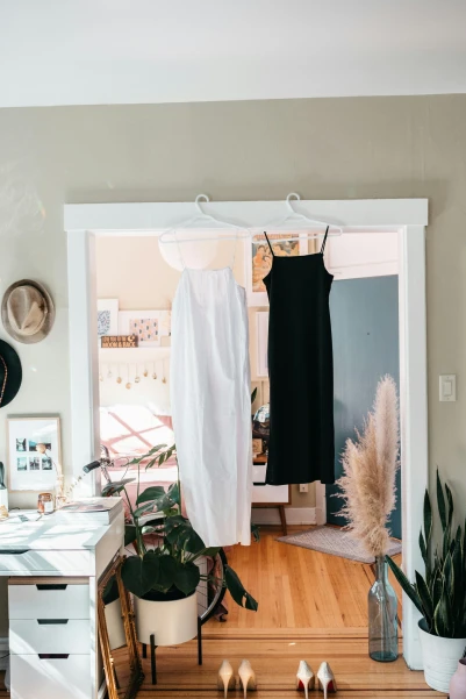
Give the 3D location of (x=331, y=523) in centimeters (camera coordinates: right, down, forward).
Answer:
(79, 139, 579)

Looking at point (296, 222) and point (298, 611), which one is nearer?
point (296, 222)

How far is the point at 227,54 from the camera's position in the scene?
2.92 meters

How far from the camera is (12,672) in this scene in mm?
2817

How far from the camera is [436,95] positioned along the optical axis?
3.22m

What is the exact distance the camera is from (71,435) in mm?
3318

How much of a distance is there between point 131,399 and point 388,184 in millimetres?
3596

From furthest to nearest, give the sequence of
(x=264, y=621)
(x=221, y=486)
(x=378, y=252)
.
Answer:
(x=378, y=252) > (x=264, y=621) > (x=221, y=486)

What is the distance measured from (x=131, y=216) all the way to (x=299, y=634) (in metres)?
2.20

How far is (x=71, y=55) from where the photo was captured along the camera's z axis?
290 cm

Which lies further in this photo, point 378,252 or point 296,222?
point 378,252

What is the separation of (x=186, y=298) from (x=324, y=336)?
25.1 inches

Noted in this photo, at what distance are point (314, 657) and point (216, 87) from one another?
262 cm

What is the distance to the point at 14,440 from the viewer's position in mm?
3325

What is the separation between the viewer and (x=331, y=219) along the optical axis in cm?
323

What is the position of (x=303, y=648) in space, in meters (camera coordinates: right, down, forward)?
(0.34, 1.43, 3.48)

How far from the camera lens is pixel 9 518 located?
10.4 ft

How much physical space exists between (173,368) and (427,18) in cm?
172

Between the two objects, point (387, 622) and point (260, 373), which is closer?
point (387, 622)

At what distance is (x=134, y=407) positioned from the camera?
20.1ft

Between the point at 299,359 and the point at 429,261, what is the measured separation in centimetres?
73

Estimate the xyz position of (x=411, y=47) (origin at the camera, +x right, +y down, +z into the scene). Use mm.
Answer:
(705, -1190, 2866)

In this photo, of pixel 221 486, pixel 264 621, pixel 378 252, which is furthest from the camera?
pixel 378 252
